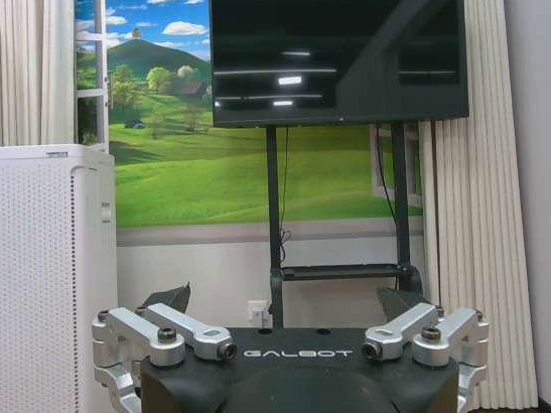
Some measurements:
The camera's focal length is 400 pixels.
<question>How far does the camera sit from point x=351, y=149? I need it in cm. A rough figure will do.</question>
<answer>I'd say 174 cm.</answer>
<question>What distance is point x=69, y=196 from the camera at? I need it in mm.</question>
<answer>Roughly 1228 mm from the viewpoint.</answer>
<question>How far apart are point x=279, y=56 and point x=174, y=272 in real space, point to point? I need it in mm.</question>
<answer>1015 mm or so.</answer>
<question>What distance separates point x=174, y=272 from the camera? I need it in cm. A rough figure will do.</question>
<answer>175 cm from the camera.</answer>
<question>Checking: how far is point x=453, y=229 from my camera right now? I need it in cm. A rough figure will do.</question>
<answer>Roughly 157 cm.</answer>
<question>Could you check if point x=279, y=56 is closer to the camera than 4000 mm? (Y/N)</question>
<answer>Y</answer>
